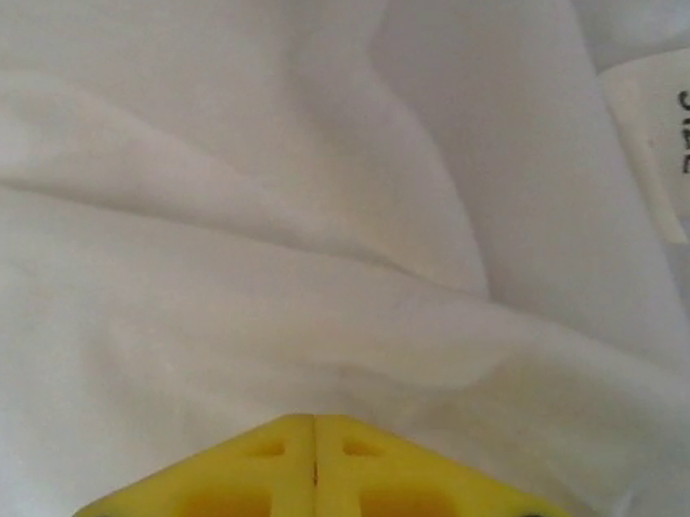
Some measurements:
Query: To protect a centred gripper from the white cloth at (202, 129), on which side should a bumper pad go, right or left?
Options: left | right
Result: left
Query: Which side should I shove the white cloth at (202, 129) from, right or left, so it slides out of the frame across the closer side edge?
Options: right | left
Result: right
